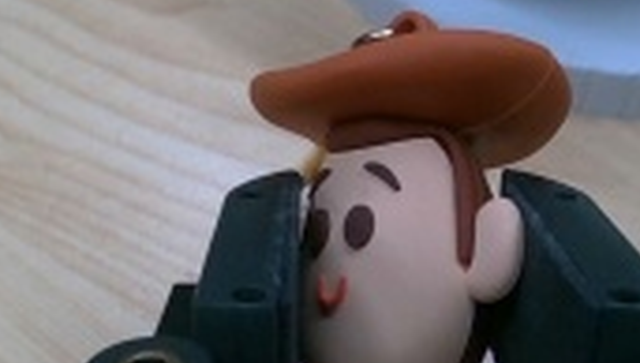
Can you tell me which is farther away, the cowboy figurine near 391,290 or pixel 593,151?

Pixel 593,151.

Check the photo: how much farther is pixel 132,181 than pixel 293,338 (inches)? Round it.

4 inches.

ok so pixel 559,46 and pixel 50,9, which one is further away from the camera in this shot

Pixel 50,9.

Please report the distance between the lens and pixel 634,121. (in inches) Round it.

8 inches.

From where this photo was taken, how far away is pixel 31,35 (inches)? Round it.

9 inches.

